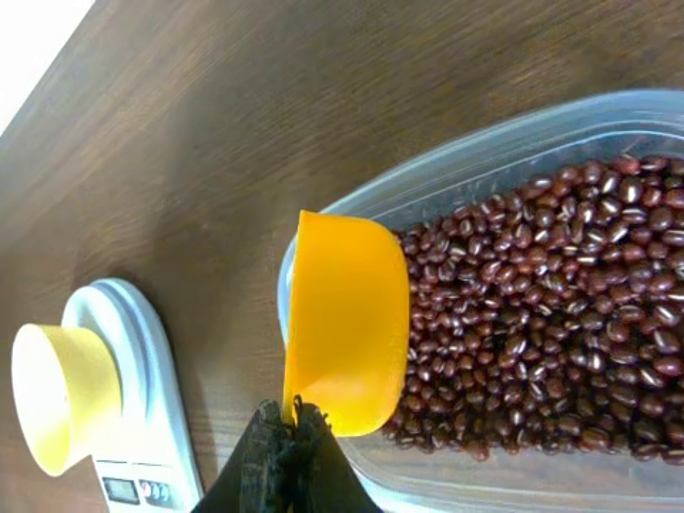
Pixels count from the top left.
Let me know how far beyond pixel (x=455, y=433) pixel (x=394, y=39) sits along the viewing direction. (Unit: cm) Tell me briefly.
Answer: Depth-wise, pixel (x=394, y=39) exceeds pixel (x=455, y=433) by 5.2 cm.
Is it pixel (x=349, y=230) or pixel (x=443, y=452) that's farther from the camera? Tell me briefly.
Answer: Looking at pixel (x=349, y=230) and pixel (x=443, y=452), the one further back is pixel (x=443, y=452).
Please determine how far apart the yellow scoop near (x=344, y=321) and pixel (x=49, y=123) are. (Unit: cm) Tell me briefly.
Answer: Measured point to point, the yellow scoop near (x=344, y=321) and pixel (x=49, y=123) are 53.0 cm apart.
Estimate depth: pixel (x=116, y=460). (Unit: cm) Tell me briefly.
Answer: The camera sees pixel (x=116, y=460) at a depth of 40.0 cm.
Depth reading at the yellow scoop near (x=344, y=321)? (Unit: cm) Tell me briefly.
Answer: The camera is separated from the yellow scoop near (x=344, y=321) by 11.4 cm.
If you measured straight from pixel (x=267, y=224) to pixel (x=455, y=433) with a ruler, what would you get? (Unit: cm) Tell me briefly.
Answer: A straight line from pixel (x=267, y=224) to pixel (x=455, y=433) would be 17.2 cm long.
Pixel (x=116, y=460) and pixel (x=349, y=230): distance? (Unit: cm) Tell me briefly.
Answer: From pixel (x=116, y=460) to pixel (x=349, y=230) it is 39.5 cm.
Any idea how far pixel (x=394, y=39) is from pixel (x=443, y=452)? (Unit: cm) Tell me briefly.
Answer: The distance separating pixel (x=394, y=39) and pixel (x=443, y=452) is roughly 19.5 cm.
